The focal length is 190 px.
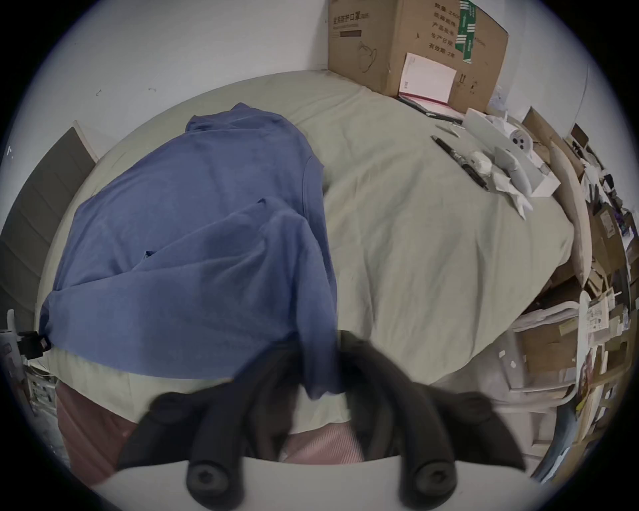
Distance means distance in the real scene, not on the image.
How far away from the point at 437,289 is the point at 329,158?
18.9 cm

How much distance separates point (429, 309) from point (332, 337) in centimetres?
8.6

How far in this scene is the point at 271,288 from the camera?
0.136 meters

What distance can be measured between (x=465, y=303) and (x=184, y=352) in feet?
0.779

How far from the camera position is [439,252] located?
0.153 meters

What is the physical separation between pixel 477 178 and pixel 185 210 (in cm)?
40.7

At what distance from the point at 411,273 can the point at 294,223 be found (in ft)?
0.343

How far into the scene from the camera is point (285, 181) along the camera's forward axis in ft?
0.621

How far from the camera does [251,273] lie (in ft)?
0.462

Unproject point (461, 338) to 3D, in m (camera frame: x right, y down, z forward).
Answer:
(0.117, 0.068, 0.117)

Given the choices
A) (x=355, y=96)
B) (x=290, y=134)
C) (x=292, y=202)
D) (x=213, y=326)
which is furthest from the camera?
(x=355, y=96)

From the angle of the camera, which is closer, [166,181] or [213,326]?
[213,326]

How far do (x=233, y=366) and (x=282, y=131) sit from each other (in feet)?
0.983

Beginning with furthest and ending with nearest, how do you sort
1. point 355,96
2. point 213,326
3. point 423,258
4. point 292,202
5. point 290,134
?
1. point 355,96
2. point 290,134
3. point 292,202
4. point 423,258
5. point 213,326

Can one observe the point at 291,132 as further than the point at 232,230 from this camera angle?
Yes

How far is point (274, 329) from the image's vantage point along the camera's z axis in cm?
12.7

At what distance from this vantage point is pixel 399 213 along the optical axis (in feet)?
0.569

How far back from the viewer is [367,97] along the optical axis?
1.193ft

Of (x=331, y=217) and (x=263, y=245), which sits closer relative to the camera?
(x=263, y=245)

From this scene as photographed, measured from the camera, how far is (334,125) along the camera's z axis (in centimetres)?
26.4

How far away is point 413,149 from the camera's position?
9.34 inches

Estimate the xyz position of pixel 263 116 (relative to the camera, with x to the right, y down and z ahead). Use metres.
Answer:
(-0.097, -0.244, 0.264)

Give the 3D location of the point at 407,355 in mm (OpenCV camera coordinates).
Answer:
(63, 72, 114)
